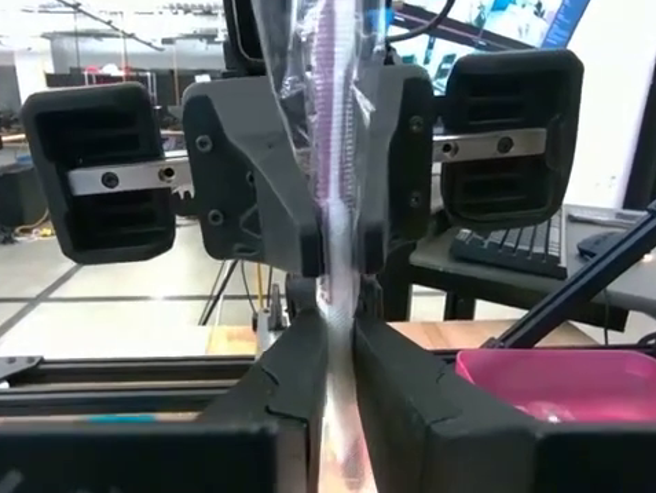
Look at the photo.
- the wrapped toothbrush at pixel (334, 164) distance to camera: 4.0 inches.
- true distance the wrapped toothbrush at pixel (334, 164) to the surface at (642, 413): 19.0 inches.
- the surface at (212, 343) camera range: 21.1 inches.
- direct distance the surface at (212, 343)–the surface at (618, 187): 168.0 inches.
